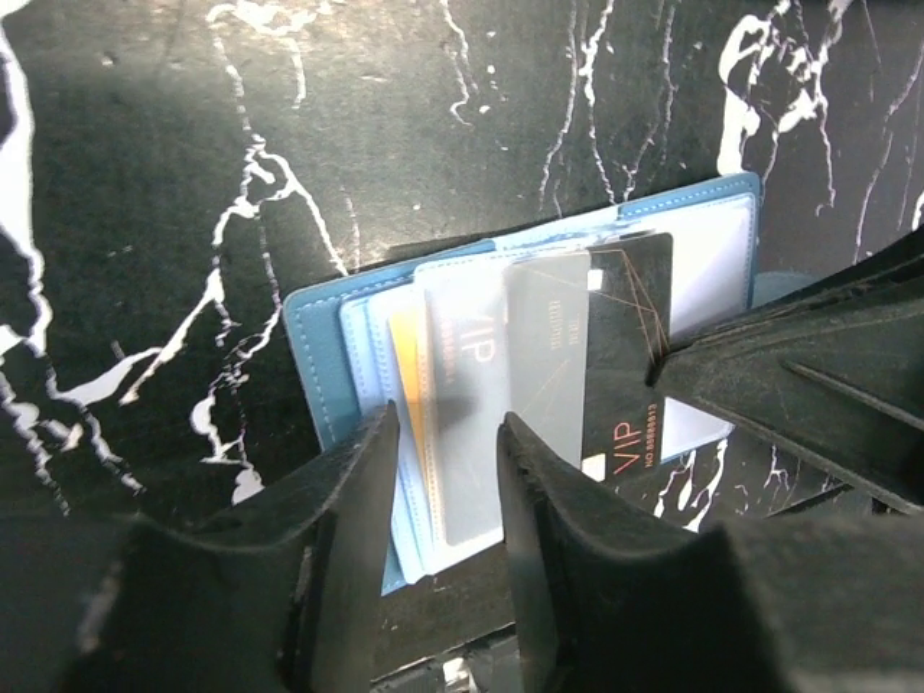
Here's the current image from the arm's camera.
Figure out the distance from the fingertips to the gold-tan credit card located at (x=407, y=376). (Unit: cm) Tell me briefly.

It's 1.6 centimeters.

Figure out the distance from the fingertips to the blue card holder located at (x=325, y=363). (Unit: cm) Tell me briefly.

It's 3.4 centimeters.

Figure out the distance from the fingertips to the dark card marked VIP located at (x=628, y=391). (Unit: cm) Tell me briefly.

It's 6.9 centimeters.

